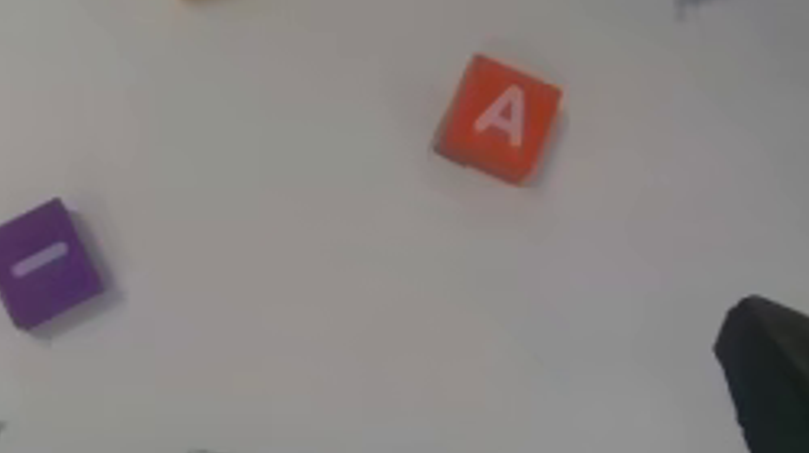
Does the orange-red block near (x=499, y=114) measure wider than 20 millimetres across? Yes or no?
yes
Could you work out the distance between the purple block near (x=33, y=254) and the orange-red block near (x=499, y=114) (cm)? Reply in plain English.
The segment joining the purple block near (x=33, y=254) and the orange-red block near (x=499, y=114) has a length of 14.9 centimetres.
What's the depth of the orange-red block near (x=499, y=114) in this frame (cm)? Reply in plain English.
The range from the camera to the orange-red block near (x=499, y=114) is 32.6 centimetres.
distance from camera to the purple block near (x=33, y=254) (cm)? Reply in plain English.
The z-distance from the camera to the purple block near (x=33, y=254) is 31.6 centimetres.
